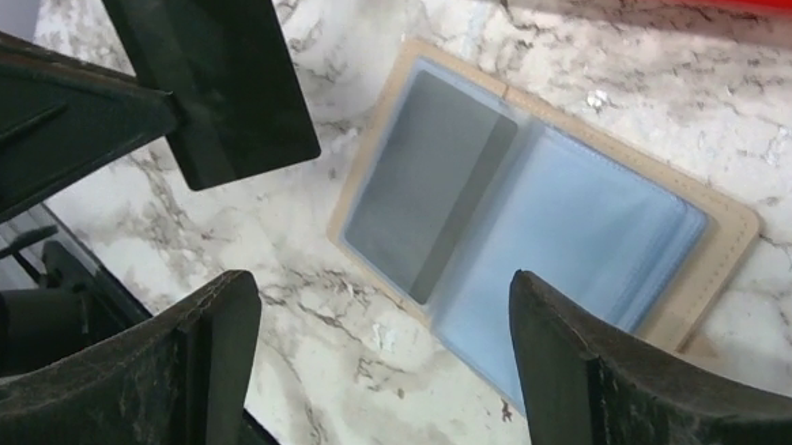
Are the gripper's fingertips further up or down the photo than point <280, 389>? In the photo, the gripper's fingertips appear further up.
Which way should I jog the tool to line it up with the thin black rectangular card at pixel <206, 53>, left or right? The thin black rectangular card at pixel <206, 53> lies to the gripper's left.
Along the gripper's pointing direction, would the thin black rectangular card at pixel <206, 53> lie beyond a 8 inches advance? No
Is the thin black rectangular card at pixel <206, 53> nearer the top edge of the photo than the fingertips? Yes.
